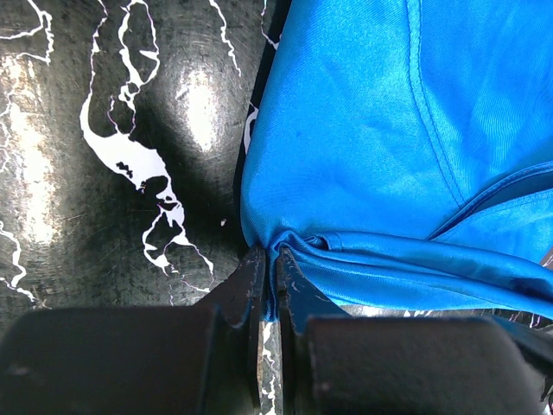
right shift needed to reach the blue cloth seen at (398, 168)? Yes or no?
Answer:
Yes.
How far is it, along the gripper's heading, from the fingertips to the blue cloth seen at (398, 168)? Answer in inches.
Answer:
1.6 in.
